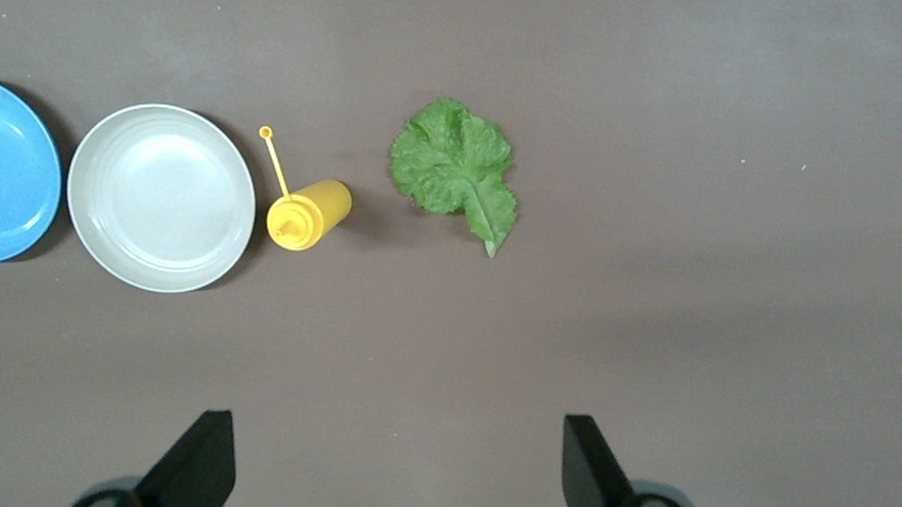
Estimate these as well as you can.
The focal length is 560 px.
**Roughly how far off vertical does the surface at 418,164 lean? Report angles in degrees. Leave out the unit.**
83

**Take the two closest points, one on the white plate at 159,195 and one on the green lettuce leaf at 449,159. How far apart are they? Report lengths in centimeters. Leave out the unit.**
14.5

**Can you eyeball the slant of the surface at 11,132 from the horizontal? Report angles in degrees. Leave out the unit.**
5

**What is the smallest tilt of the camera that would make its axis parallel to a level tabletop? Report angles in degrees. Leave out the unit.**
77

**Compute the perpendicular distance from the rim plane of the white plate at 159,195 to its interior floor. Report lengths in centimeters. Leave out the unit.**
2.0

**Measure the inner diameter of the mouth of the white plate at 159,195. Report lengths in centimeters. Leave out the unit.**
18.4

